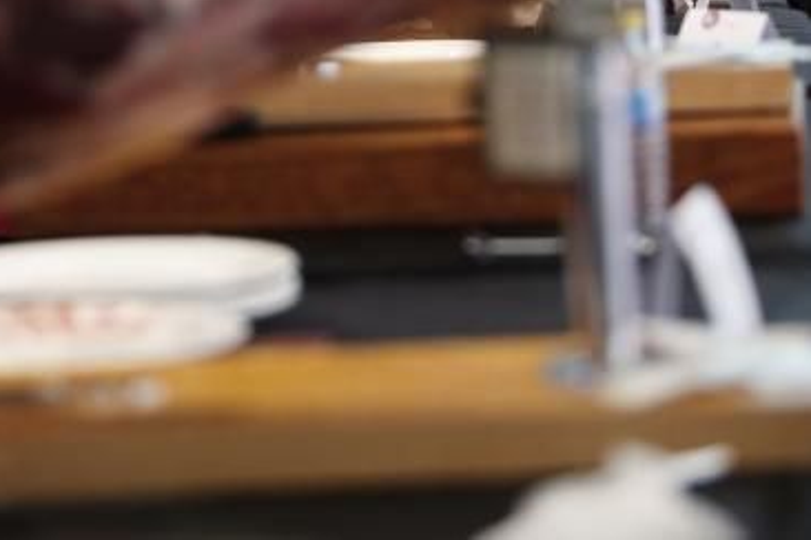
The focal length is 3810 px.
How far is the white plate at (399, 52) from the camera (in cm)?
423.8
